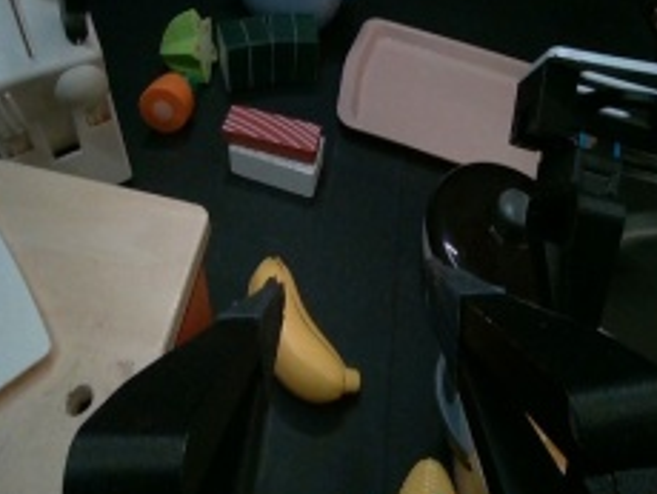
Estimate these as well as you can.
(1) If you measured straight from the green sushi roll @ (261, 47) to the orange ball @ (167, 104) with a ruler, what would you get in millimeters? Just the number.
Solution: 93
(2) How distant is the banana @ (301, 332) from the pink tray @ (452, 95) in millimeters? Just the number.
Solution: 286
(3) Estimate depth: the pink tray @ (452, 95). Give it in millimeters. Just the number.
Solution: 474
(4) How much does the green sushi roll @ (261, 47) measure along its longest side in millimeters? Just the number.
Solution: 93
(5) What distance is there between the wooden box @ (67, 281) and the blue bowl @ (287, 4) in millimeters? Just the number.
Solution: 335
